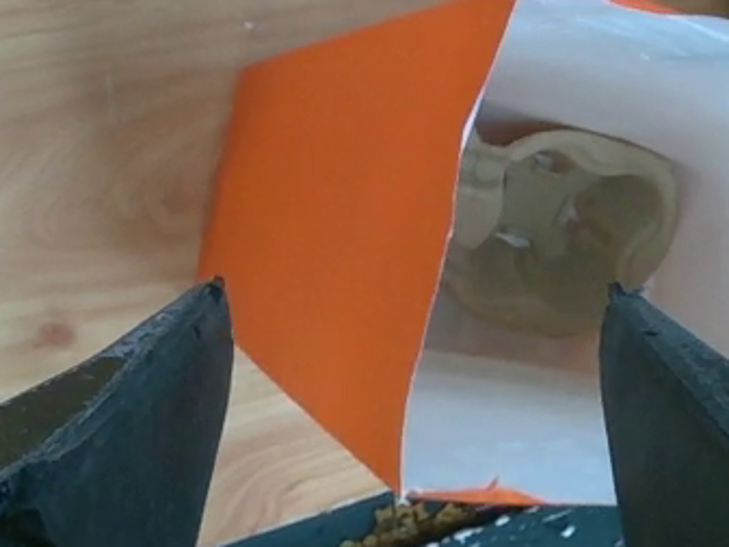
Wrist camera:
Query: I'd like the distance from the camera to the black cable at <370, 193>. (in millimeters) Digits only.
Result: Black cable not visible.
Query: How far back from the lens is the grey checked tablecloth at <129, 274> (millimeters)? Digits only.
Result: Not found.
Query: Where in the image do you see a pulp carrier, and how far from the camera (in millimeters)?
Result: <561, 232>, 382 mm
